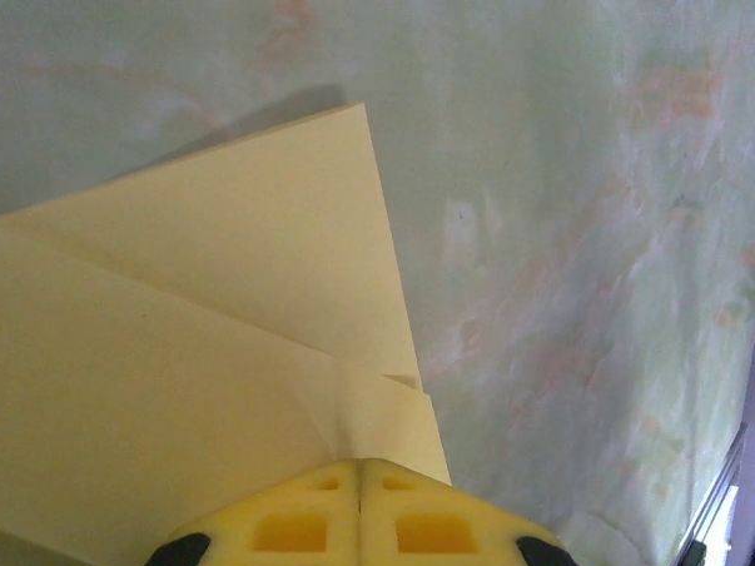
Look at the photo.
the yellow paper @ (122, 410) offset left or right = 30 millimeters to the left.
